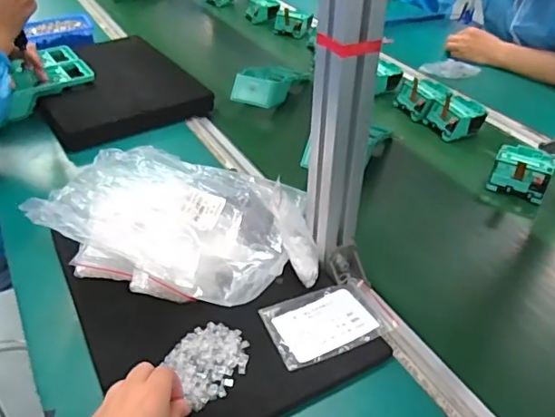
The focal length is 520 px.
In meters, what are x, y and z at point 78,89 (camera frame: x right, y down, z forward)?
(-0.343, -0.206, 0.902)

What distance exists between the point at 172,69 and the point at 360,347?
65.3 cm

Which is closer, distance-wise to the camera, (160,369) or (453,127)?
(160,369)

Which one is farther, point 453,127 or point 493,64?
point 493,64

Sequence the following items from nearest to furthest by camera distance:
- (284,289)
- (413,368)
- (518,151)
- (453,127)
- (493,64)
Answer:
(413,368) < (284,289) < (518,151) < (453,127) < (493,64)

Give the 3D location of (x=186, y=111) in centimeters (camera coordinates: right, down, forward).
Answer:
(-15.0, -16.1, 86.4)

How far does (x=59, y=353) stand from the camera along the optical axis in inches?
19.30

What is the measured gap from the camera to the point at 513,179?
0.706m

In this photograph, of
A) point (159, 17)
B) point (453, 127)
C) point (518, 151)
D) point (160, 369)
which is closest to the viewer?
point (160, 369)

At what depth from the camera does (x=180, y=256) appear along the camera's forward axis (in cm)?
51.5

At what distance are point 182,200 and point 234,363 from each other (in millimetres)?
191

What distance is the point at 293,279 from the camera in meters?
0.553

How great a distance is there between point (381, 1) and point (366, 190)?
366mm

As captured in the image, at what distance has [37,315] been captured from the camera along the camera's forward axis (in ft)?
1.691

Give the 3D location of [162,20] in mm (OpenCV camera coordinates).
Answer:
(-336, -552, 1535)

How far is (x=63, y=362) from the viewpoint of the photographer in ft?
1.595

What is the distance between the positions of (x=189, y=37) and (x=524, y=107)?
37.59 inches

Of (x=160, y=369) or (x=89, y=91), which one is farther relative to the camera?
(x=89, y=91)

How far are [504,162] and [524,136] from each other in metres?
0.171

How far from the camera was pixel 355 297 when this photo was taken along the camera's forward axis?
21.14 inches

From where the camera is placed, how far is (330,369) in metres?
0.474

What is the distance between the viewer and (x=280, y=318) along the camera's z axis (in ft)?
1.702

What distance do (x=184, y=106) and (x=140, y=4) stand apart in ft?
2.692
